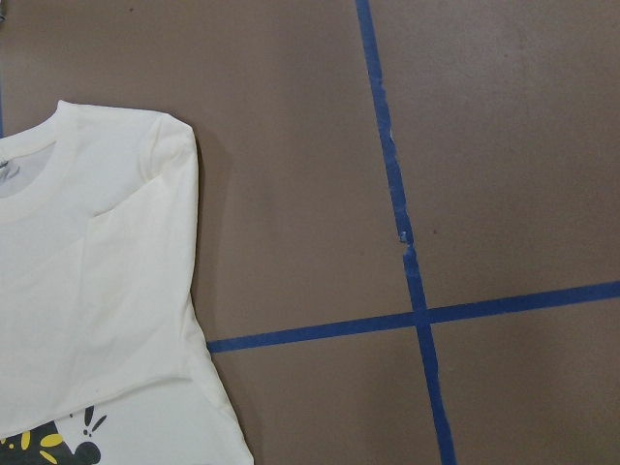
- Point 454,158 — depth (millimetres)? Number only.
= 316
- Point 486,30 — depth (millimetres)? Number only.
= 315
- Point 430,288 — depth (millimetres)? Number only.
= 314
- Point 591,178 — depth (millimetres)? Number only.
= 286
